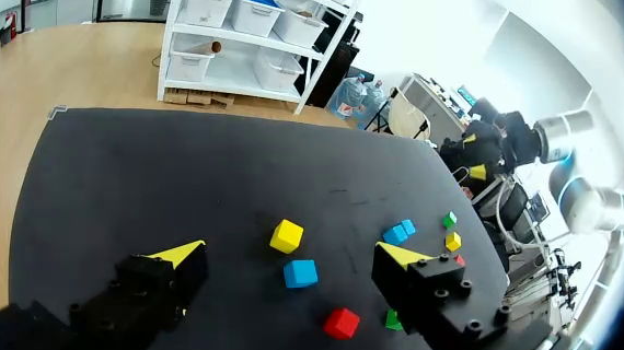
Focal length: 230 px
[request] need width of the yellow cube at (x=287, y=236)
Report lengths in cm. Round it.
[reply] 4
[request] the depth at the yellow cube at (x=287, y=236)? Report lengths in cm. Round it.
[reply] 28
